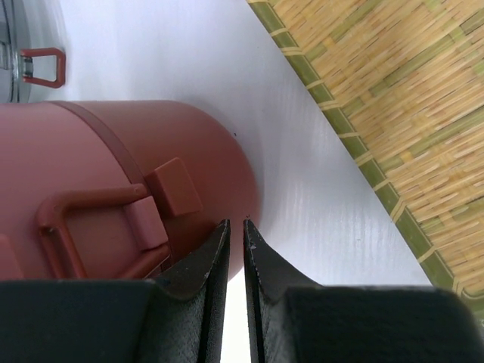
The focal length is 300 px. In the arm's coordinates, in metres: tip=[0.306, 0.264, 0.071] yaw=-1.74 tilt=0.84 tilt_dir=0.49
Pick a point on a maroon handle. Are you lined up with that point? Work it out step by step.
Maroon handle: at (41, 52)
Where the gripper would land if it went straight down: (234, 224)
Error right in the image ≈ -0.239 m
Error up in the image ≈ 0.106 m
Image right, in the arm's axes = (cos(yaw), sin(yaw)) = (cos(-1.74), sin(-1.74)) = (-0.168, -0.986)
Image up, in the arm's axes = (-sin(yaw), cos(yaw)) = (0.986, -0.168)
Move = error right × image right + error up × image up = -0.239 × (-0.168, -0.986) + 0.106 × (0.986, -0.168) = (0.145, 0.218) m
New position = tip + move = (0.306, 0.264) + (0.145, 0.218) = (0.451, 0.482) m
Distance to move = √(0.145² + 0.218²) = 0.262 m
Lined up (within 0.02 m)? 0.262 ≥ 0.02, so no
